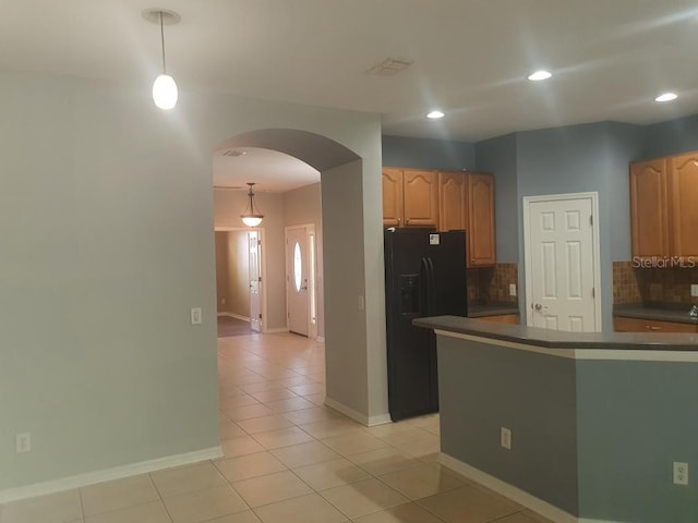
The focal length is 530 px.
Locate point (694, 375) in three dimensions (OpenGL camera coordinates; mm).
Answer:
(1703, -562, -2617)

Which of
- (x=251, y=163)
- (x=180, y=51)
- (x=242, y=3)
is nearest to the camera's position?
(x=242, y=3)

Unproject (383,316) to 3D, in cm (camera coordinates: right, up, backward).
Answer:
(31, -49, -473)

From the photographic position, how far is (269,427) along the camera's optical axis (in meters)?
4.67

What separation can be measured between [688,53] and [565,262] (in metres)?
2.40

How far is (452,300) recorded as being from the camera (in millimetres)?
4988

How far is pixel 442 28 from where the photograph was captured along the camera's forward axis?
116 inches

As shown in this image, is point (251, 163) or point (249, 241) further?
point (249, 241)

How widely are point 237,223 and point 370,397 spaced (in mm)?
6037

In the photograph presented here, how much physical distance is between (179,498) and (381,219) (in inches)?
107

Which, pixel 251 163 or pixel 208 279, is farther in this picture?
pixel 251 163

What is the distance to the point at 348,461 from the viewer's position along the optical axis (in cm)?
387

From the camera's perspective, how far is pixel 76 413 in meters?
3.54

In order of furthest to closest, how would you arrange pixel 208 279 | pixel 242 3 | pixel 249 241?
pixel 249 241 → pixel 208 279 → pixel 242 3

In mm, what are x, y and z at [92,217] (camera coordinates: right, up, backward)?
(-1741, 299, -3598)

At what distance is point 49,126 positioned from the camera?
137 inches

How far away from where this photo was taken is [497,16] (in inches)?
111

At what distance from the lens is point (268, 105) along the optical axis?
418 centimetres

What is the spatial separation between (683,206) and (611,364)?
2.96 meters

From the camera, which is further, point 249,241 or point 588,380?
point 249,241

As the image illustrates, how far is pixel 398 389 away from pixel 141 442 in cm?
215

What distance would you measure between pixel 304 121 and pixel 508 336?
7.83 ft

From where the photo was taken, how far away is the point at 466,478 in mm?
3480
